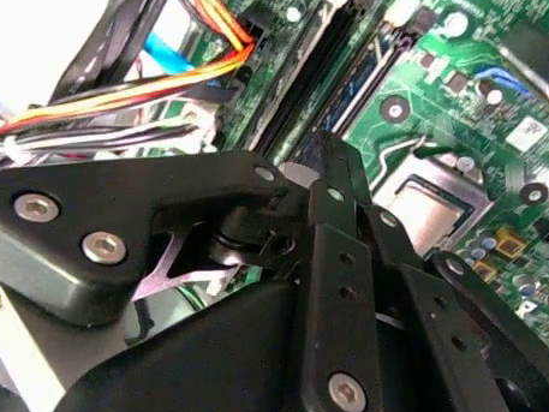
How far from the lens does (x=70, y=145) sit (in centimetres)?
15.4

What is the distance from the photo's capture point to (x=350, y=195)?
13.2 cm

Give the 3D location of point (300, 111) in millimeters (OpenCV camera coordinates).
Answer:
(11, -38, 190)

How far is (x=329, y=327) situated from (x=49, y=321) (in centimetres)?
4.3

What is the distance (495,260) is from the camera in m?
0.225

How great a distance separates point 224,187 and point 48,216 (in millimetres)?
39

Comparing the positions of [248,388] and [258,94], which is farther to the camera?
[258,94]

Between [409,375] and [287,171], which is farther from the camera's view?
[287,171]

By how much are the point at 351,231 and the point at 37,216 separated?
6.7cm

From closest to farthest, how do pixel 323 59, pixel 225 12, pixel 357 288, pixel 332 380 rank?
pixel 332 380 → pixel 357 288 → pixel 225 12 → pixel 323 59

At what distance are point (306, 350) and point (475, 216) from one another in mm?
160

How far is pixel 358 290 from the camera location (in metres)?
0.088

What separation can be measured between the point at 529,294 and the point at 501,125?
9.1cm

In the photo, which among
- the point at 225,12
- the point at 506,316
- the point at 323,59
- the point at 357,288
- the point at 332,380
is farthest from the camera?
the point at 323,59

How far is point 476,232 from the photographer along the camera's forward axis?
21.6cm

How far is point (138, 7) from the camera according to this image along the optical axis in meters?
0.130

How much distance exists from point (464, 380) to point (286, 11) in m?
0.139

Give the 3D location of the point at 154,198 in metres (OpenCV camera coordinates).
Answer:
(-0.023, -0.001, 0.092)

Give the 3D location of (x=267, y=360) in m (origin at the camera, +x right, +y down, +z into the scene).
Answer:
(-0.001, 0.024, 0.074)

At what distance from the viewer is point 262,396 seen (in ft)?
0.224

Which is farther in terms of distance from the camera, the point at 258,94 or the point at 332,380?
the point at 258,94

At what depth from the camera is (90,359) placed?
0.235 feet

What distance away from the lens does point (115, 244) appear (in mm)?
78
